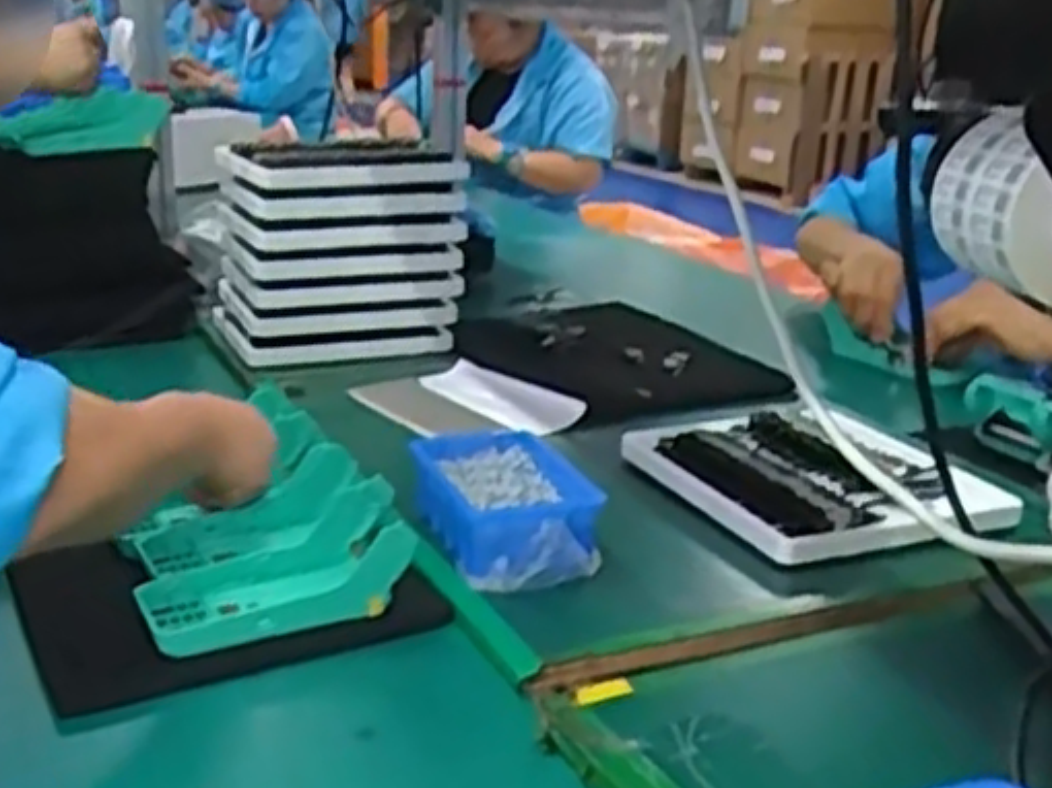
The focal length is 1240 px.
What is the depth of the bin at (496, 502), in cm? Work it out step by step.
Edge pixels: (415, 499), (606, 499)
Physical size ≈ 13.6 cm
Size in the image = 606 - 415 = 191 px
Distance from the camera = focal length × physical size / size in the image = 1240 × 13.6 / 191 = 88.3 cm
